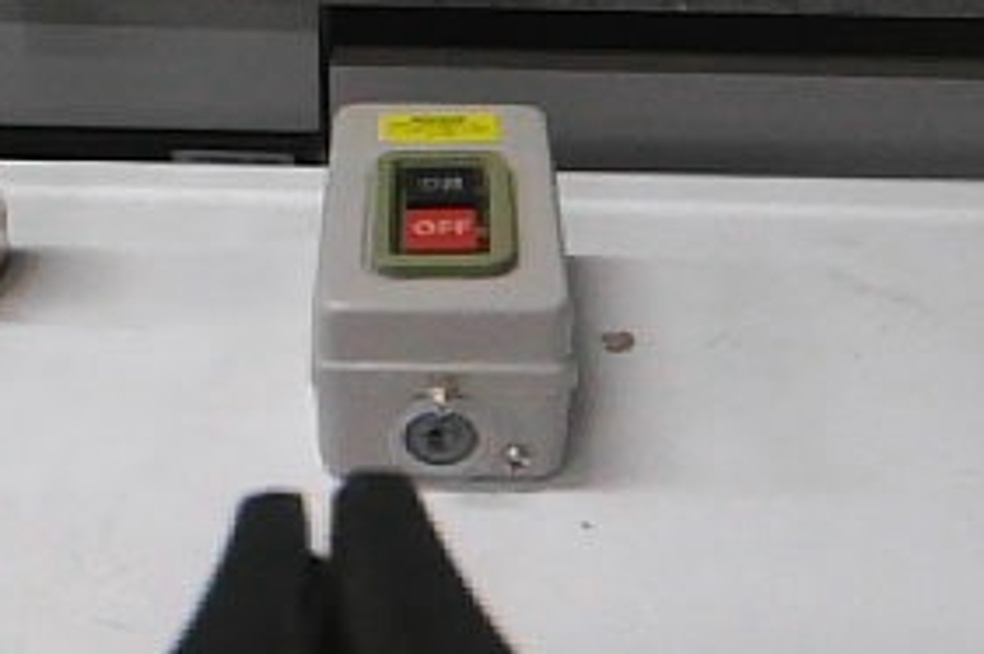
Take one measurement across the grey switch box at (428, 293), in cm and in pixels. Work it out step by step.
True size: about 5.6 cm
Opposite edges: (316, 293), (569, 293)
Apparent size = 569 - 316 = 253 px
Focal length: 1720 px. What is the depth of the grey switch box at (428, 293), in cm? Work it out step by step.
Distance = focal length * true size / apparent size = 1720 * 5.6 / 253 = 38.1 cm
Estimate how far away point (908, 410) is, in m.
0.424
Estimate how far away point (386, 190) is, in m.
0.420
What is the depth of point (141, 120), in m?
0.544
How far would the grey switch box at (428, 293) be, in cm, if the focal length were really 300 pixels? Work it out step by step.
Distance = focal length * true size / apparent size = 300 * 5.6 / 253 = 6.6 cm
